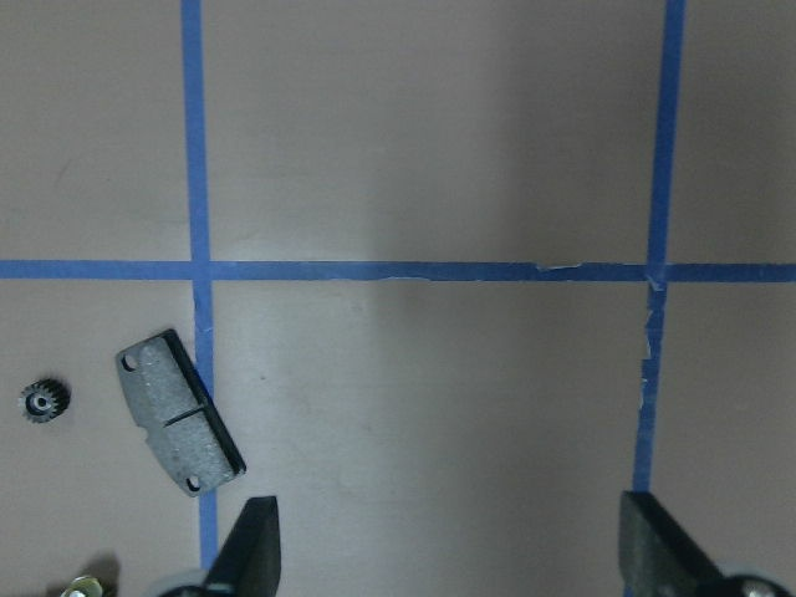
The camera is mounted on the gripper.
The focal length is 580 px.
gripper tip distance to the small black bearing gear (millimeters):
251
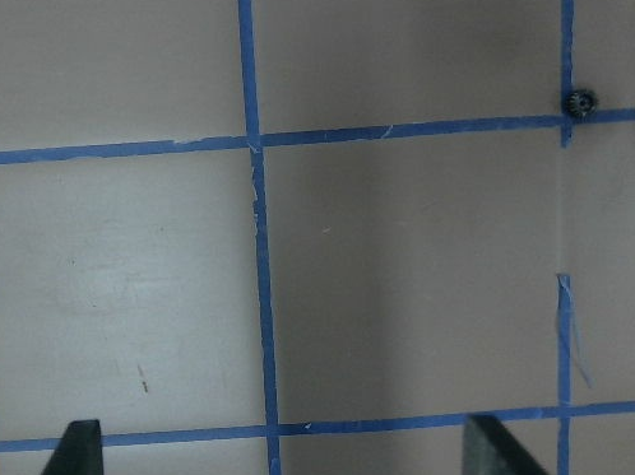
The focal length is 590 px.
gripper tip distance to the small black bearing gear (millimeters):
416
